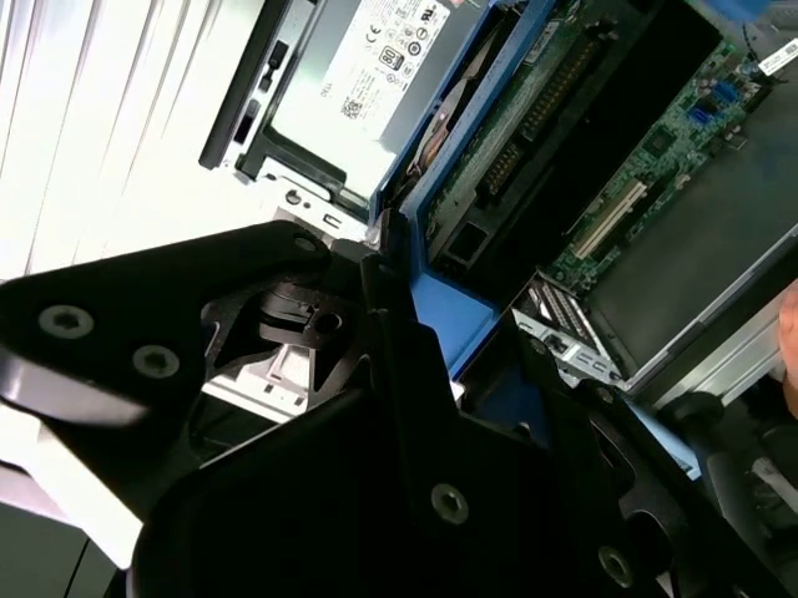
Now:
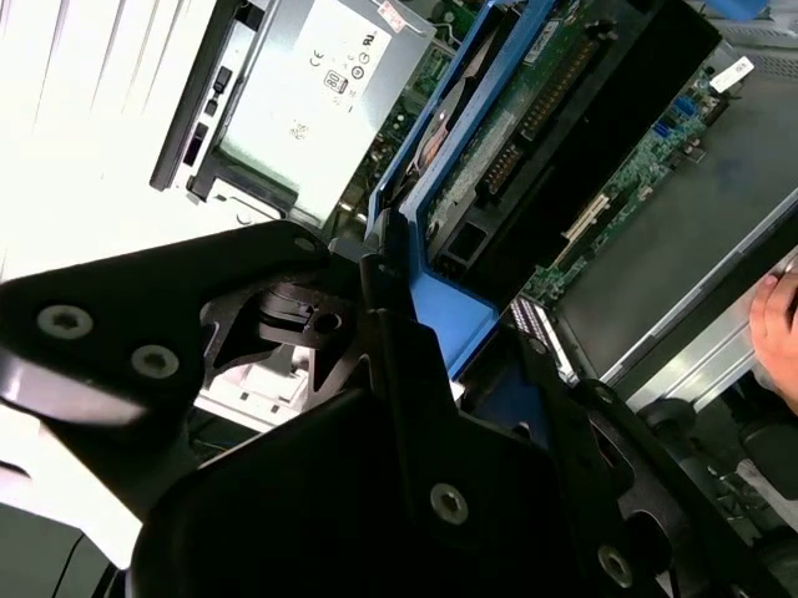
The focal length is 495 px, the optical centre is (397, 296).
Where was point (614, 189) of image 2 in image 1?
[650, 178]
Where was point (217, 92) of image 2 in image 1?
[272, 68]
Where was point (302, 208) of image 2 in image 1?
[351, 189]
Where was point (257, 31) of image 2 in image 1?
[315, 4]
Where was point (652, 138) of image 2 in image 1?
[691, 125]
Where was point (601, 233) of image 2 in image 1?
[636, 223]
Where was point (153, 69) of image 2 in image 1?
[188, 53]
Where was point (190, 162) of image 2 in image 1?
[240, 140]
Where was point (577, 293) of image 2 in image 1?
[611, 283]
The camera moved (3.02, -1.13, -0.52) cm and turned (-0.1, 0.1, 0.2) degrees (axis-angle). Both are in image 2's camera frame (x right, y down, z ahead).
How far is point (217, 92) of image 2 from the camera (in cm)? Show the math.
In image 1: (272, 68)
Lens distortion: small
Without the rotation = (272, 68) rotated by (0.1, -0.1, -0.2) degrees = (270, 67)
Disparity in x = 270 - 217 = 53 px
Pixels from centre = 270 - 397 = -127 px
Depth = (focal length * move right - pixels from centre * move ahead) / disparity = (495 * 3.02 - (-127) * (-0.52)) / 53 = (1494.9 - 66.04) / 53 = 1428.86 / 53 = 27.0 cm
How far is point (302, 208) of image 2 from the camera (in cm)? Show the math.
In image 1: (351, 189)
Lens distortion: small
Without the rotation = (351, 189) rotated by (0.1, -0.1, -0.2) degrees = (350, 188)
Disparity in x = 350 - 302 = 48 px
Pixels from centre = 350 - 397 = -47 px
Depth = (focal length * move right - pixels from centre * move ahead) / disparity = (495 * 3.02 - (-47) * (-0.52)) / 48 = (1494.9 - 24.44) / 48 = 1470.46 / 48 = 30.6 cm
